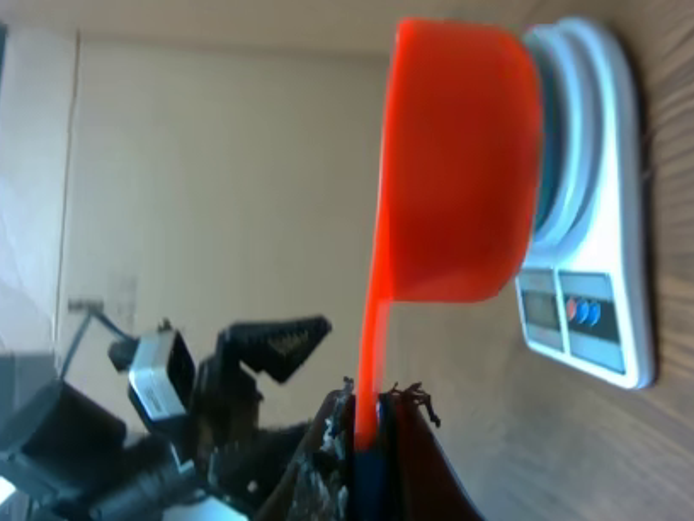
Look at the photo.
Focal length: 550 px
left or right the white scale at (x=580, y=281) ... Right.
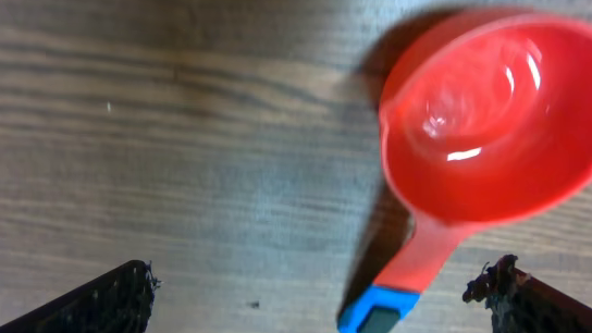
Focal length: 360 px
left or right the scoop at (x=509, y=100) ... Right.
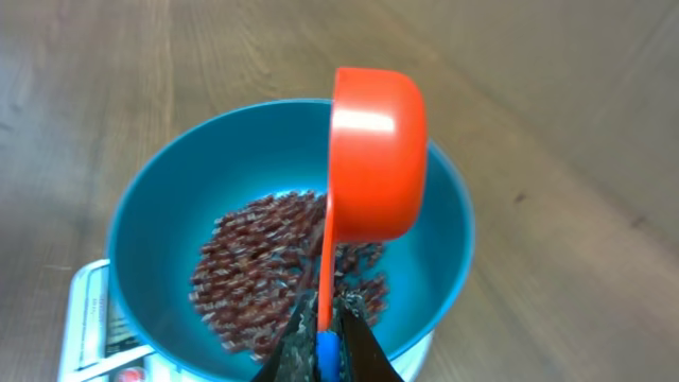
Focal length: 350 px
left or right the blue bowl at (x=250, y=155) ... Left.
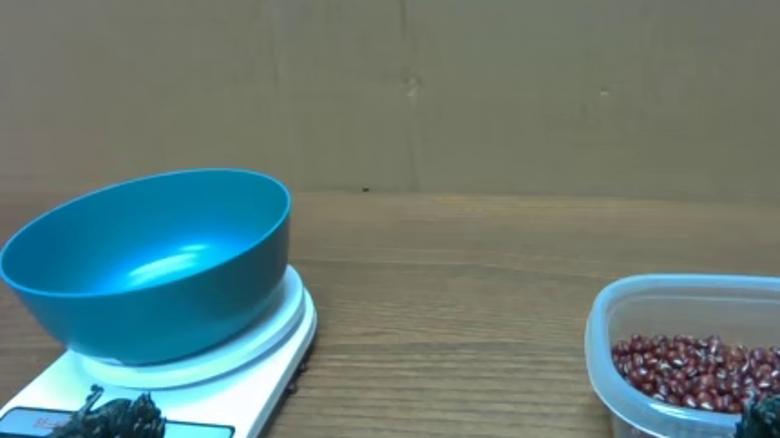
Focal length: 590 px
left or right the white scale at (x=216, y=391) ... Left.
